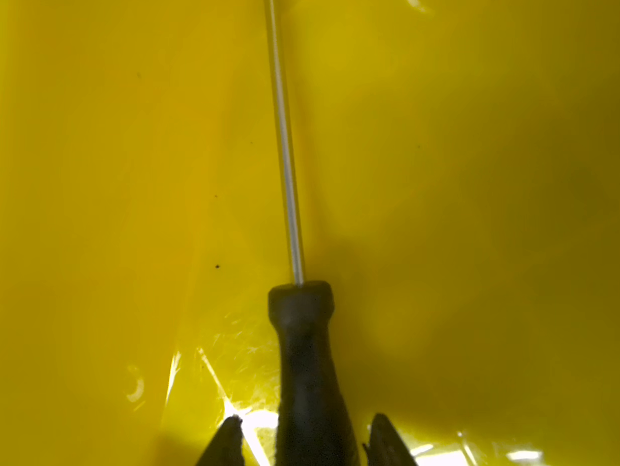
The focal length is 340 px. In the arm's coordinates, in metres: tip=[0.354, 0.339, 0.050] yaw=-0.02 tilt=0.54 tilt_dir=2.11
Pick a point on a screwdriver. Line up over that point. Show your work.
Screwdriver: at (318, 464)
Spot straight below the gripper: (302, 432)
Error right in the picture ≈ 0.006 m
Error up in the picture ≈ -0.005 m
Picture right, in the arm's axes = (cos(yaw), sin(yaw)) = (cos(-0.02), sin(-0.02)) = (1.000, -0.020)
Picture up, in the arm's axes = (-sin(yaw), cos(yaw)) = (0.020, 1.000)
Move = error right × picture right + error up × picture up = 0.006 × (1.000, -0.020) + (-0.005) × (0.020, 1.000) = (0.006, -0.005) m
New position = tip + move = (0.354, 0.339) + (0.006, -0.005) = (0.360, 0.334) m
Distance to move = √(0.006² + (-0.005)²) = 0.008 m
Already lined up (within 0.02 m)? 0.008 < 0.02, so yes
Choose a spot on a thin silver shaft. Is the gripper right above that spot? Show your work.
Thin silver shaft: at (275, 41)
Spot straight below the gripper: (302, 432)
Error right in the picture ≈ -0.012 m
Error up in the picture ≈ 0.110 m
Picture right, in the arm's axes = (cos(yaw), sin(yaw)) = (cos(-0.02), sin(-0.02)) = (1.000, -0.020)
Picture up, in the arm's axes = (-sin(yaw), cos(yaw)) = (0.020, 1.000)
Move = error right × picture right + error up × picture up = -0.012 × (1.000, -0.020) + 0.110 × (0.020, 1.000) = (-0.010, 0.110) m
New position = tip + move = (0.354, 0.339) + (-0.010, 0.110) = (0.344, 0.449) m
Distance to move = √((-0.010)² + 0.110²) = 0.110 m
Lined up (within 0.02 m)? 0.110 ≥ 0.02, so no
